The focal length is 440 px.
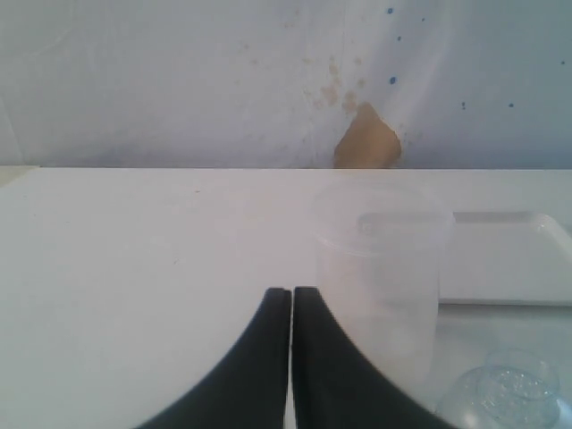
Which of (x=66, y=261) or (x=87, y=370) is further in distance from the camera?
(x=66, y=261)

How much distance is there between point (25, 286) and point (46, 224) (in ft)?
0.431

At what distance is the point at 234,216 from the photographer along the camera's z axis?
0.568 metres

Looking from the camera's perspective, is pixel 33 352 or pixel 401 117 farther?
pixel 401 117

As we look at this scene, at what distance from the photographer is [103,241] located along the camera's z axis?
52.3 centimetres

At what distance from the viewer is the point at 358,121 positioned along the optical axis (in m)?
0.702

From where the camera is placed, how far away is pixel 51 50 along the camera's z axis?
68.8 cm

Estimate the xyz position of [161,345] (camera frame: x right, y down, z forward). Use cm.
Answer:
(-10.4, 12.6, 37.1)

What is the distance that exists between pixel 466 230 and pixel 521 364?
196 millimetres

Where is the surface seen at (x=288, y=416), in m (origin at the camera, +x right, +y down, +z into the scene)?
(0.001, 0.051, 0.103)

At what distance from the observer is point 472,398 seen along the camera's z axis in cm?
31.0

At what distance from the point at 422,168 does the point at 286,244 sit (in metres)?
0.331

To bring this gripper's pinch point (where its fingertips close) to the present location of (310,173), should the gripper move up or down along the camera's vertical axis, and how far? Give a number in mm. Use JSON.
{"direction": "up", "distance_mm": 65}

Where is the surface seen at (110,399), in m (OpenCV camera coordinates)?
(-0.128, 0.150, 0.325)

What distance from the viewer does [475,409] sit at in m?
0.299

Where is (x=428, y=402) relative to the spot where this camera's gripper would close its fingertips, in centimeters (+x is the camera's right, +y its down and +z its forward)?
(9.9, 11.4, 19.4)

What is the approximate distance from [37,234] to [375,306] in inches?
17.60

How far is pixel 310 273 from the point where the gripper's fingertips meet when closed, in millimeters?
337

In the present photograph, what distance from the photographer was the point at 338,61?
66.4 centimetres

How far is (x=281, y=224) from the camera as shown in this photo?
545 mm

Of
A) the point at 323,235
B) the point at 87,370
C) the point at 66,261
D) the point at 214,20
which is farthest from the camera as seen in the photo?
the point at 214,20

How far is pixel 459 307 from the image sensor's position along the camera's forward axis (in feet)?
1.300

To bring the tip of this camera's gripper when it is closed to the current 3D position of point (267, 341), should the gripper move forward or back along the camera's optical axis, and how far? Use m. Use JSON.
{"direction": "back", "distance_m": 0.034}

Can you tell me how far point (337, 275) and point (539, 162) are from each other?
1.907 feet

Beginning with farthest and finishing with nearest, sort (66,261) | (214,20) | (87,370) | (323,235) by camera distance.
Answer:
1. (214,20)
2. (66,261)
3. (87,370)
4. (323,235)

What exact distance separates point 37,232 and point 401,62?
548 mm

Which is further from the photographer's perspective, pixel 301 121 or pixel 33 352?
pixel 301 121
